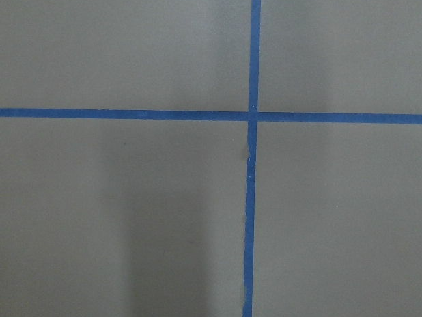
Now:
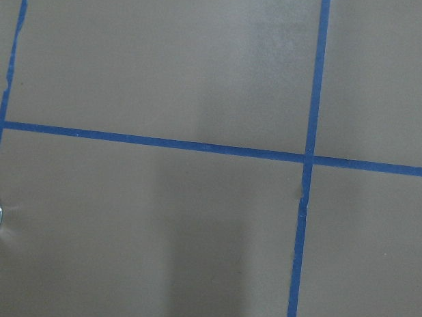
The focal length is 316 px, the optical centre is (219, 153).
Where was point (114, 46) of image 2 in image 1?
[27, 10]
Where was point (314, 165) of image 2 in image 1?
[259, 122]
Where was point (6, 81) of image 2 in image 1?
out of view
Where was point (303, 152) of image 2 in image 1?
[246, 109]
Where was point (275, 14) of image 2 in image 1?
out of view
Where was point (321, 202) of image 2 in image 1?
[269, 160]
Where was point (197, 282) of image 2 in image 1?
[147, 258]
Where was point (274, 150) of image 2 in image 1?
[215, 110]
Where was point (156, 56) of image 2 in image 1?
[76, 17]
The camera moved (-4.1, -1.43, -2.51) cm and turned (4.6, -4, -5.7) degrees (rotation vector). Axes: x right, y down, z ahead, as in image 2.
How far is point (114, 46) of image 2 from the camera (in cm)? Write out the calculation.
In image 1: (27, 10)
Lens distortion: small
Corrected for the turn = (27, 10) rotated by (-4.6, 4, 5.7) degrees = (74, 28)
Parallax in x = 74 - 114 = -40 px
Pixels from centre = 74 - 219 = -145 px
Depth = (focal length * move right - pixels from centre * move ahead) / parallax = (316 * (-4.1) - (-145) * (-2.51)) / (-40) = (-1295.6 - 363.95) / (-40) = -1659.55 / (-40) = 41.5 cm
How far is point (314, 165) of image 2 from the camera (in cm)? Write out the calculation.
In image 1: (259, 122)
Lens distortion: small
Corrected for the turn = (259, 122) rotated by (-4.6, 4, 5.7) degrees = (283, 152)
Parallax in x = 283 - 314 = -31 px
Pixels from centre = 283 - 219 = 64 px
Depth = (focal length * move right - pixels from centre * move ahead) / parallax = (316 * (-4.1) - 64 * (-2.51)) / (-31) = (-1295.6 - (-160.64)) / (-31) = -1134.96 / (-31) = 36.6 cm
